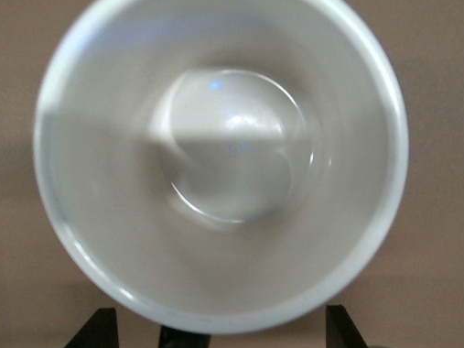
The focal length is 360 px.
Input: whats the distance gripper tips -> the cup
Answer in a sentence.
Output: Measured at the fingertips, my distance to the cup is 8 cm.
